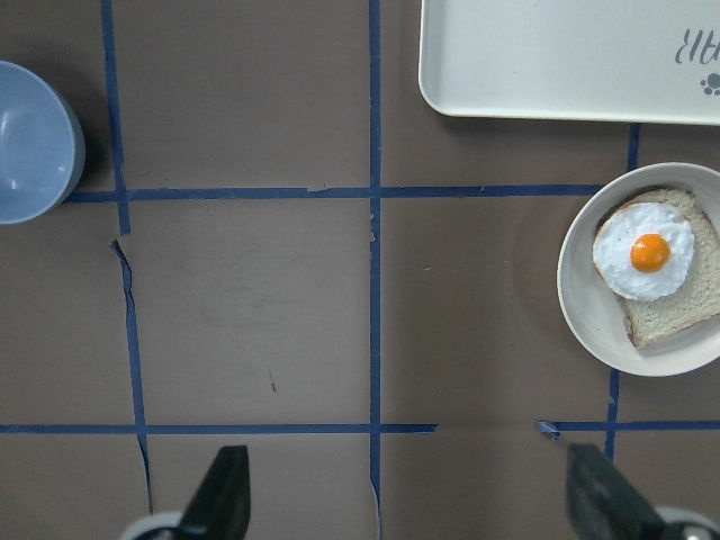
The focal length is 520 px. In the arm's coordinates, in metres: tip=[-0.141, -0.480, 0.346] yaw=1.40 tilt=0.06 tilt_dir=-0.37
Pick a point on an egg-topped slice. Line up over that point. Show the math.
Egg-topped slice: pixel (644, 248)
Going straight down, the gripper lands at: (380, 273)
Error right in the picture ≈ 0.237 m
Error up in the picture ≈ 0.026 m
Picture right, in the arm's axes = (cos(yaw), sin(yaw)) = (cos(1.40), sin(1.40)) = (0.170, 0.985)
Picture up, in the arm's axes = (-sin(yaw), cos(yaw)) = (-0.985, 0.170)
Move = error right × picture right + error up × picture up = 0.237 × (0.170, 0.985) + 0.026 × (-0.985, 0.170) = (0.015, 0.238) m
Target = tip + move = (-0.141, -0.480) + (0.015, 0.238) = (-0.126, -0.242) m
Distance to move = √(0.015² + 0.238²) = 0.238 m
Lined up already (within 0.02 m)? 0.238 ≥ 0.02, so no
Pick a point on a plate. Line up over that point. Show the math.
Plate: pixel (593, 314)
Going straight down, the gripper lands at: (380, 273)
Error right in the picture ≈ 0.206 m
Error up in the picture ≈ -0.042 m
Picture right, in the arm's axes = (cos(yaw), sin(yaw)) = (cos(1.40), sin(1.40)) = (0.170, 0.985)
Picture up, in the arm's axes = (-sin(yaw), cos(yaw)) = (-0.985, 0.170)
Move = error right × picture right + error up × picture up = 0.206 × (0.170, 0.985) + (-0.042) × (-0.985, 0.170) = (0.076, 0.196) m
Target = tip + move = (-0.141, -0.480) + (0.076, 0.196) = (-0.065, -0.284) m
Distance to move = √(0.076² + 0.196²) = 0.210 m
Lined up already (within 0.02 m)? 0.210 ≥ 0.02, so no
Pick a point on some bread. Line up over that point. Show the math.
Bread: pixel (650, 321)
Going straight down, the gripper lands at: (380, 273)
Error right in the picture ≈ 0.257 m
Error up in the picture ≈ -0.046 m
Picture right, in the arm's axes = (cos(yaw), sin(yaw)) = (cos(1.40), sin(1.40)) = (0.170, 0.985)
Picture up, in the arm's axes = (-sin(yaw), cos(yaw)) = (-0.985, 0.170)
Move = error right × picture right + error up × picture up = 0.257 × (0.170, 0.985) + (-0.046) × (-0.985, 0.170) = (0.089, 0.245) m
Target = tip + move = (-0.141, -0.480) + (0.089, 0.245) = (-0.052, -0.235) m
Distance to move = √(0.089² + 0.245²) = 0.261 m
Lined up already (within 0.02 m)? 0.261 ≥ 0.02, so no
